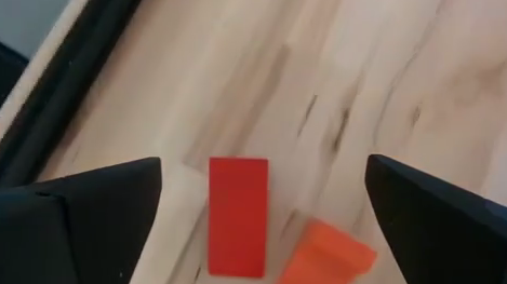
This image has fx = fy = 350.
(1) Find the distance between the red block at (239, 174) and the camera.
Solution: 17.0 cm
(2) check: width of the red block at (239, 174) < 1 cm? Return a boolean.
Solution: False
